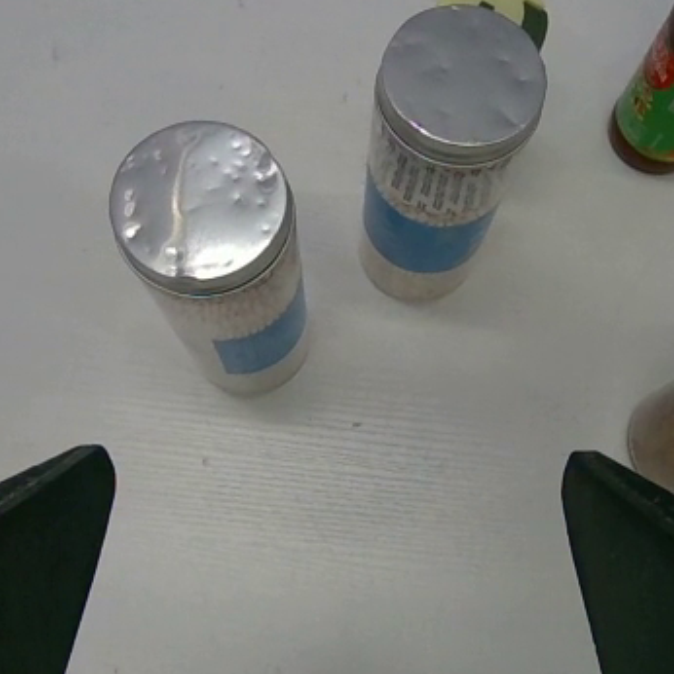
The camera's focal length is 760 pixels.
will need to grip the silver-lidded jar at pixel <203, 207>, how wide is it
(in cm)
5.2cm.
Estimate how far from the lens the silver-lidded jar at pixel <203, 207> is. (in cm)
23.5cm.
